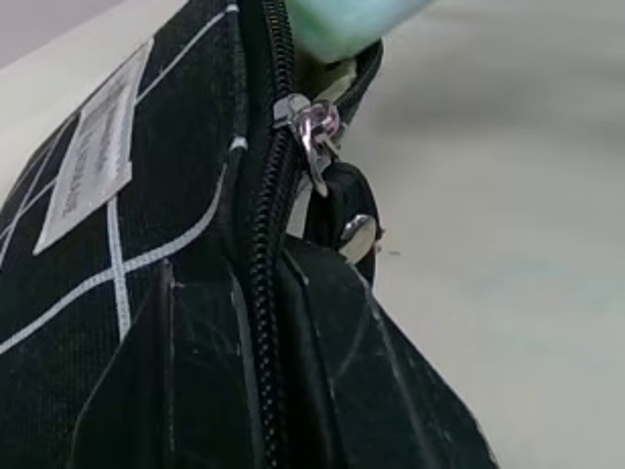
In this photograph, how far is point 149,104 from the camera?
152 mm

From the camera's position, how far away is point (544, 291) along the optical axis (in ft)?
0.702

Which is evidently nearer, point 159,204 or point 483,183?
point 159,204

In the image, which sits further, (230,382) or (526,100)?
(526,100)

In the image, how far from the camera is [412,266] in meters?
0.224

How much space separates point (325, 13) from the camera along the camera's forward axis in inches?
5.96

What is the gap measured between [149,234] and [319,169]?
0.028 m

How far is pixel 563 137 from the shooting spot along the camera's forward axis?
0.902 feet

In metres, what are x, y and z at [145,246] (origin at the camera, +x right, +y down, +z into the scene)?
(-0.026, 0.002, 0.120)

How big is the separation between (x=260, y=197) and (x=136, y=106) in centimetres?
6.4

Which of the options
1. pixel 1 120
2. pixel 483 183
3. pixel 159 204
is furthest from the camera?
pixel 1 120

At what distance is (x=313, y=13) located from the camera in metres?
0.151

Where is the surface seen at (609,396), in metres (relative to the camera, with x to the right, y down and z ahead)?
(0.064, 0.035, 0.185)

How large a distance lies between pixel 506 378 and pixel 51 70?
0.271 metres

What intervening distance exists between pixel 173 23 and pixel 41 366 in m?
0.077

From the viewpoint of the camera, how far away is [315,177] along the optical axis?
0.393 feet

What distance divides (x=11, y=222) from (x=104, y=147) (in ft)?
0.150

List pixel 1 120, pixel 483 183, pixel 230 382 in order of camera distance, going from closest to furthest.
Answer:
pixel 230 382 < pixel 483 183 < pixel 1 120

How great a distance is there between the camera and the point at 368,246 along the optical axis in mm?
133

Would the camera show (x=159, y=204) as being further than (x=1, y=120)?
No

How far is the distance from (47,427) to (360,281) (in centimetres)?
5.9

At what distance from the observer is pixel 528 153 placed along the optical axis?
0.268m

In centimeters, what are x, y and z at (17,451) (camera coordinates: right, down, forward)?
(-4.5, 3.3, 11.6)
